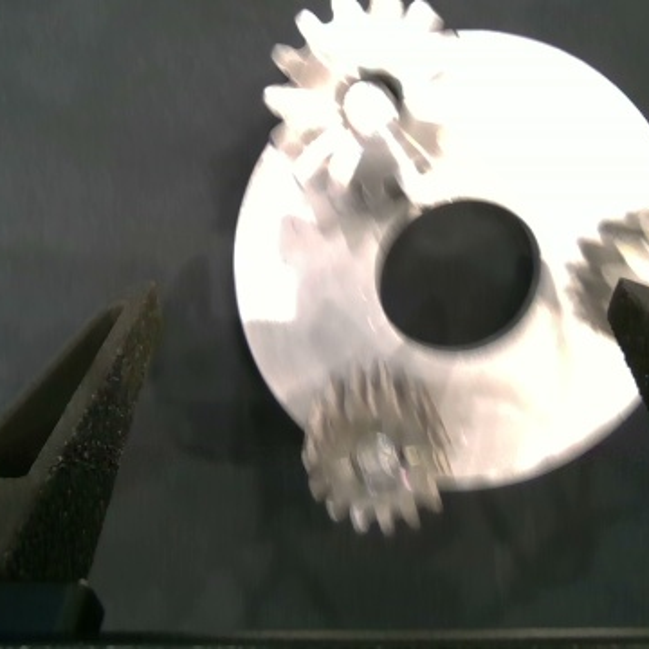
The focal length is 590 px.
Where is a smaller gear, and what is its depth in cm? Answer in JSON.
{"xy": [377, 435], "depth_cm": 17.5}
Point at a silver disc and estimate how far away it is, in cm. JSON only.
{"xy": [552, 150], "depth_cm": 16.8}
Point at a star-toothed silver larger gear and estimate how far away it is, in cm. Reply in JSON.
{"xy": [356, 105], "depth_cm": 13.6}
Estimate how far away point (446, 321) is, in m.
0.186
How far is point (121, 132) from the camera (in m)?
0.178
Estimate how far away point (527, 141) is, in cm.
16.7
